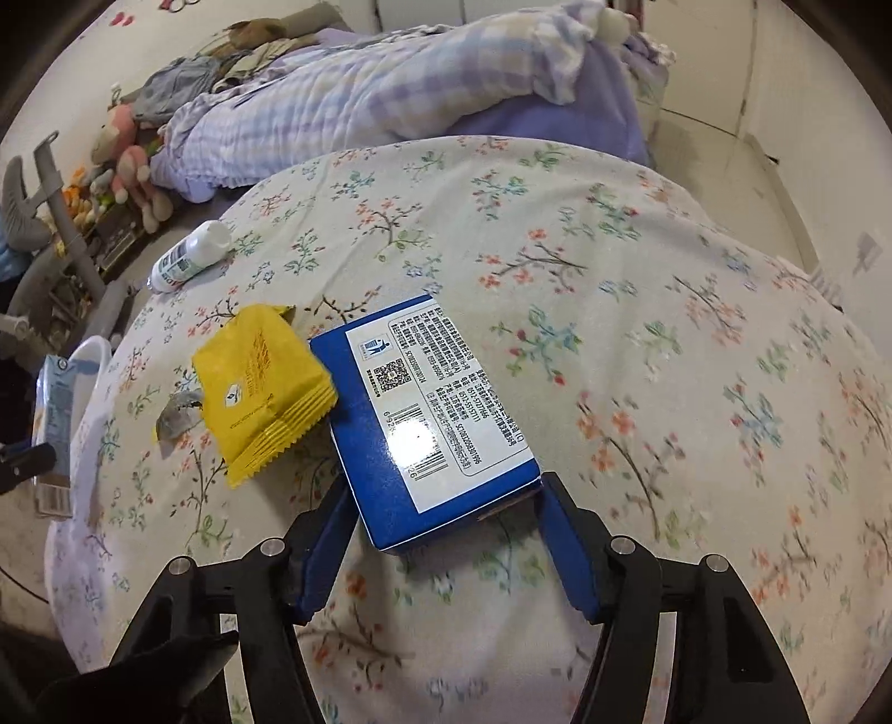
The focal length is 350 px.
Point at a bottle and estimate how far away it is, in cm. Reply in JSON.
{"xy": [209, 242], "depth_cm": 20.6}
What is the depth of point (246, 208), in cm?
29.4
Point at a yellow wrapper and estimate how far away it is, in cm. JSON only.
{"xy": [267, 390], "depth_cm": 12.2}
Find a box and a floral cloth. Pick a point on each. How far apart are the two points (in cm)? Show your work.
Box: pixel (428, 446), depth ≈ 10.6 cm
Floral cloth: pixel (695, 393), depth ≈ 13.5 cm
Offset in the image plane ≈ 12.6 cm
Depth offset = 13.5 − 10.6 = 2.9 cm
Straight-line distance = √(offset in the image plane² + depth offset²) = √(12.6² + 2.9²) = 12.9 cm
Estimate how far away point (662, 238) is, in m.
0.173
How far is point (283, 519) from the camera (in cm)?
13.1
